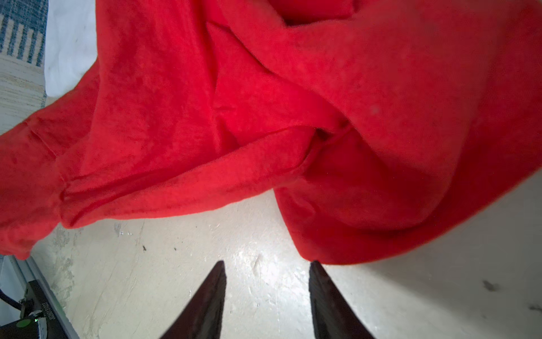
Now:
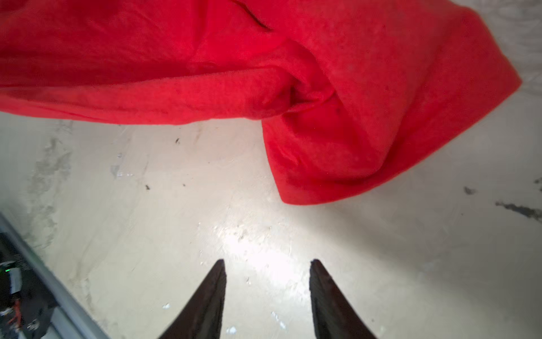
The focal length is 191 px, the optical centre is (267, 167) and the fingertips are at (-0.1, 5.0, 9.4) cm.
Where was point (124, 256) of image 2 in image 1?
[127, 316]
